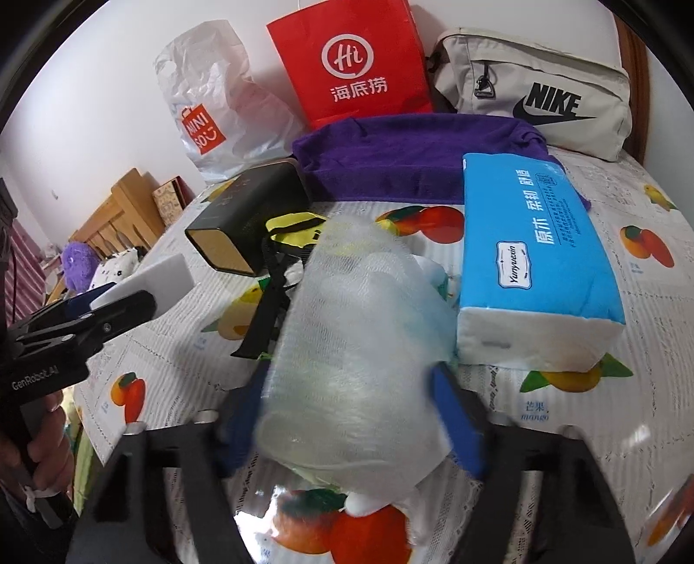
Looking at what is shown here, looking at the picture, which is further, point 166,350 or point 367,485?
point 166,350

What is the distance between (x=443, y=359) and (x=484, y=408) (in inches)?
1.74

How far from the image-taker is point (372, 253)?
4.49 inches

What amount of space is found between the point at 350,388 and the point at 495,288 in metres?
0.072

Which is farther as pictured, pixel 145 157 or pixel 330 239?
pixel 145 157

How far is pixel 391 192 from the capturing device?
0.827 ft

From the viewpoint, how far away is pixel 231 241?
0.682 ft

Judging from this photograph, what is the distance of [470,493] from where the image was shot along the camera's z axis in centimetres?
9.5

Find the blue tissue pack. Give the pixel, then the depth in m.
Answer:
[533,247], 0.105 m

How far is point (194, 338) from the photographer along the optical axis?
212mm

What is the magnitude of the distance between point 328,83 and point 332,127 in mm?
86

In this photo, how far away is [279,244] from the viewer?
20.0 cm

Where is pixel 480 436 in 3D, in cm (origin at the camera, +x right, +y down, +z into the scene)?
(3.7, 4.1, 6.3)

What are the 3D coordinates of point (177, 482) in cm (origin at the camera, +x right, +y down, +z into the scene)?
(-12.8, 13.7, 12.7)

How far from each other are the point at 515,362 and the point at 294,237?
0.176 m

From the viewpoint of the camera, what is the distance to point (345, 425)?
0.090 m

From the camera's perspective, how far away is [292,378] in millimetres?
90

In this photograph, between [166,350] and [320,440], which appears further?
[166,350]

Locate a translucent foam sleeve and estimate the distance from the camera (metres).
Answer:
(355,347), 0.099 metres
